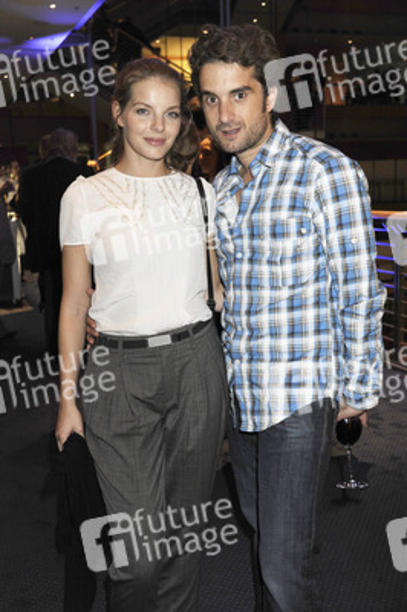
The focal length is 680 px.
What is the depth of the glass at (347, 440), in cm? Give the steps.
Endpoints: (346, 418), (353, 490)
True span ≈ 17.2 cm
Apparent span = √((353 − 346)² + (490 − 418)²) = 72 px
Distance = focal length × true span / apparent span = 680 × 17.2 / 72 = 162.4 cm
